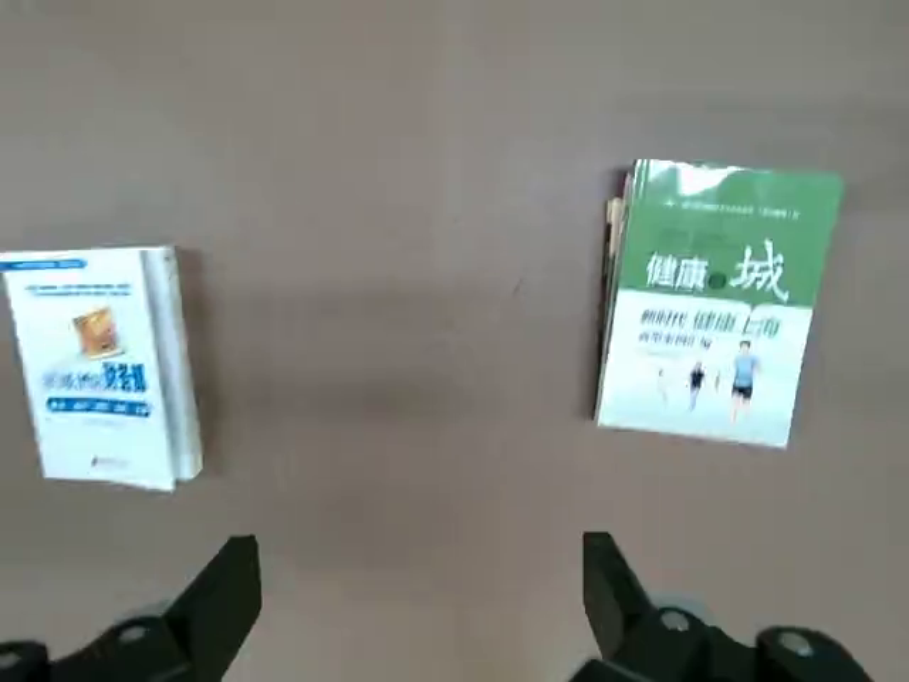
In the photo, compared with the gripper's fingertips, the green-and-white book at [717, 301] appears higher.
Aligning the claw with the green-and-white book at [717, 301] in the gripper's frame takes 0.24 metres to the right and 0.05 metres up.
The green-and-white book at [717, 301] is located 0.41 metres from the end effector's fingertips.
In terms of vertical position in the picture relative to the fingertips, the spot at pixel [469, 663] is further down.
